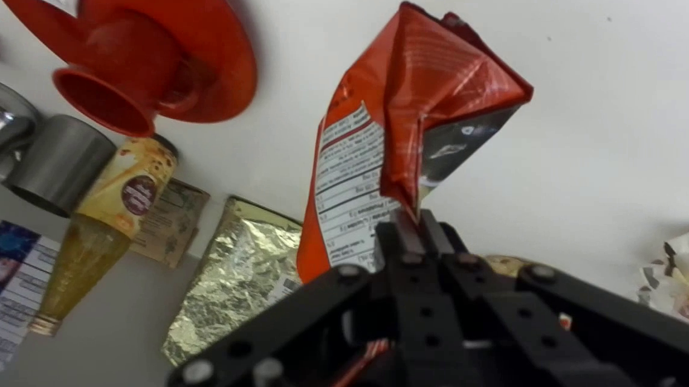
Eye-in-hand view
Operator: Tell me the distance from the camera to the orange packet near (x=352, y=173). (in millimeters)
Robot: 183 millimeters
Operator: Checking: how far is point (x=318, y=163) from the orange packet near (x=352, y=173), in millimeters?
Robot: 22 millimeters
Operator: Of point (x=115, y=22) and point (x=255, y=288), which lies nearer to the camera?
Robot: point (x=115, y=22)
